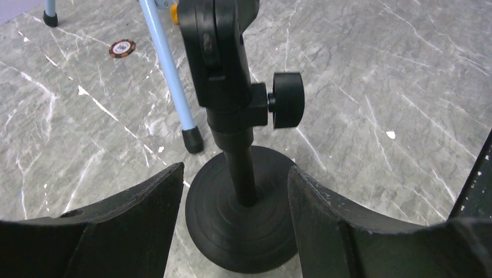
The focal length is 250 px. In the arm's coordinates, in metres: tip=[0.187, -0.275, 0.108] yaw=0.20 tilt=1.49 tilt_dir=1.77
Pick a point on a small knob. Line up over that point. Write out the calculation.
Small knob: at (286, 98)
Spot straight below the gripper: (235, 169)
Offset right in the picture ≈ 0.029 m
Offset up in the picture ≈ 0.005 m
Picture right, in the arm's axes = (cos(yaw), sin(yaw)) = (cos(0.20), sin(0.20)) = (0.980, 0.199)
Picture up, in the arm's axes = (-sin(yaw), cos(yaw)) = (-0.199, 0.980)
Move = offset right × picture right + offset up × picture up = 0.029 × (0.980, 0.199) + 0.005 × (-0.199, 0.980) = (0.027, 0.011) m
Goal = tip + move = (0.187, -0.275) + (0.027, 0.011) = (0.214, -0.264) m
Length of the move = √(0.027² + 0.011²) = 0.029 m
Lined up to begin with (within 0.02 m)? 0.029 ≥ 0.02, so no
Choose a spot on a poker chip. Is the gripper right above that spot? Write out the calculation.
Poker chip: at (122, 48)
Spot straight below the gripper: (235, 169)
Offset right in the picture ≈ -0.187 m
Offset up in the picture ≈ 0.253 m
Picture right, in the arm's axes = (cos(yaw), sin(yaw)) = (cos(0.20), sin(0.20)) = (0.980, 0.199)
Picture up, in the arm's axes = (-sin(yaw), cos(yaw)) = (-0.199, 0.980)
Move = offset right × picture right + offset up × picture up = -0.187 × (0.980, 0.199) + 0.253 × (-0.199, 0.980) = (-0.234, 0.211) m
Goal = tip + move = (0.187, -0.275) + (-0.234, 0.211) = (-0.047, -0.064) m
Length of the move = √((-0.234)² + 0.211²) = 0.315 m
Lined up (within 0.02 m)? 0.315 ≥ 0.02, so no
